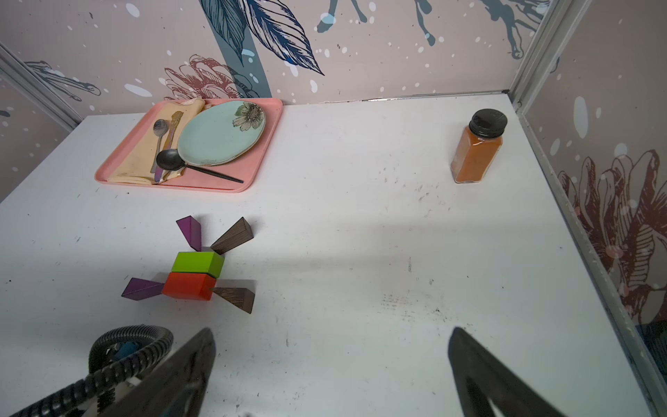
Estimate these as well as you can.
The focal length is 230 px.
Question: Roughly how far is the surface at (97, 129) from the surface at (205, 176) in the actual scene? Roughly is fine.
Answer: 44 cm

Question: Tell me the distance between the surface at (221, 296) and the surface at (178, 150). Roughly is fine.
Answer: ~33 cm

Question: The surface at (455, 107) closer than 40 cm to the lens? Return a boolean.
Answer: false

Question: Could you figure out which of the surface at (579, 331) and the surface at (205, 176) is farther away?
Answer: It's the surface at (205, 176).

Question: Compute the depth of the surface at (378, 209) in camera coordinates. Roughly is fine.
Answer: 39 cm from the camera.

Question: Which is closer to the camera if you compare the surface at (178, 150) and the surface at (97, 129)?
Answer: The surface at (178, 150) is closer to the camera.

